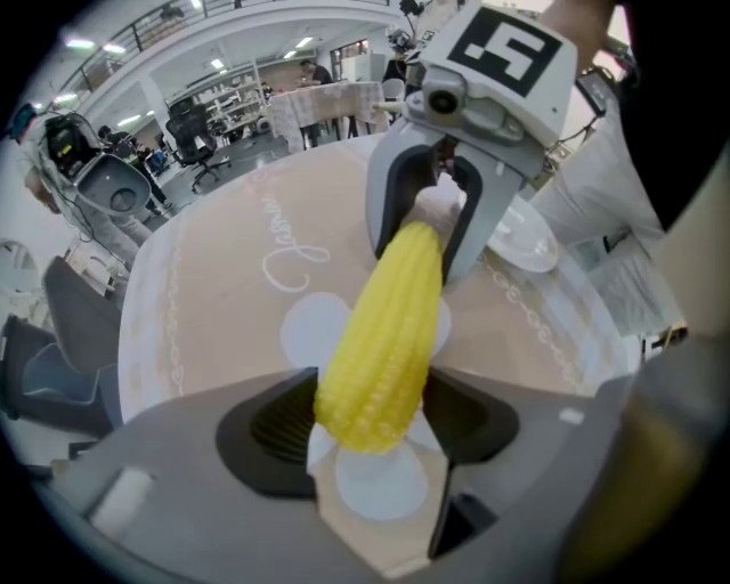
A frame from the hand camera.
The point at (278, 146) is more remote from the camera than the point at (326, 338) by 78 inches.
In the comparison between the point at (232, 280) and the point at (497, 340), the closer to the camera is the point at (497, 340).
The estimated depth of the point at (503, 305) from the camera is 5 inches.
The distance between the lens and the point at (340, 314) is 5 inches.
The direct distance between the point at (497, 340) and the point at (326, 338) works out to 5 inches.
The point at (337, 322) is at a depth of 5 inches.
